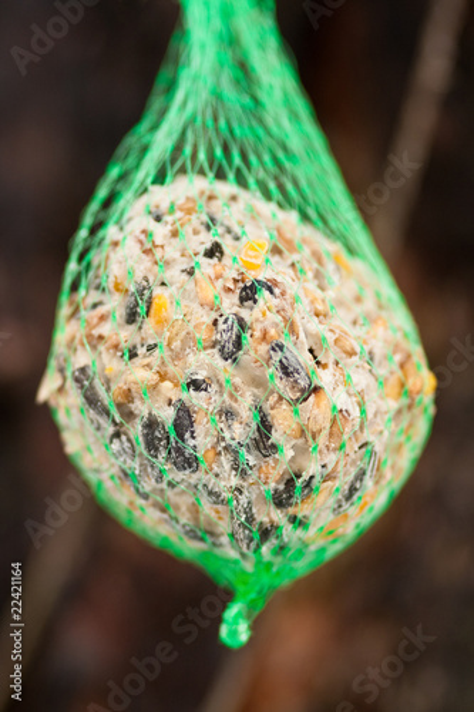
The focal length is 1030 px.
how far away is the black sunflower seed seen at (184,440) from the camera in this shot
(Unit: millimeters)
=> 173 millimeters.
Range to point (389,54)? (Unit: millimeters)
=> About 259 millimeters from the camera.
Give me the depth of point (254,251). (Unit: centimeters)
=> 17.8 centimeters from the camera.
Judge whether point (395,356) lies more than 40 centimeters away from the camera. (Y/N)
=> N
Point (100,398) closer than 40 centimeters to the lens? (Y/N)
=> Y
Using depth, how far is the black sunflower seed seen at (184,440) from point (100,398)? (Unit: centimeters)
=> I get 1.8 centimeters.
